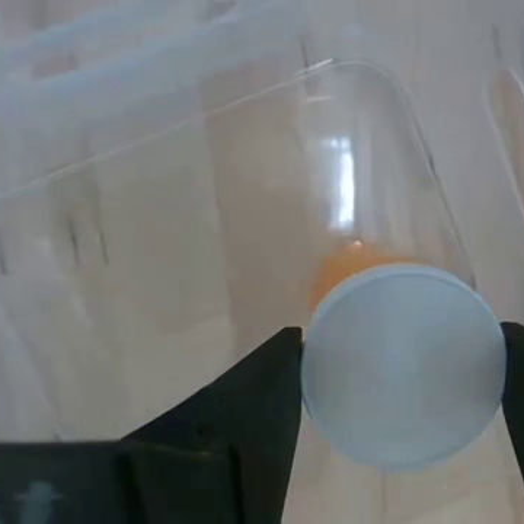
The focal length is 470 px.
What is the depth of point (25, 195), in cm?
17.4
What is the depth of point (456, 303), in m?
0.10
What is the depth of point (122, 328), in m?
0.18
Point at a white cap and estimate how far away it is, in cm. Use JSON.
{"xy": [403, 361], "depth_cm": 9.9}
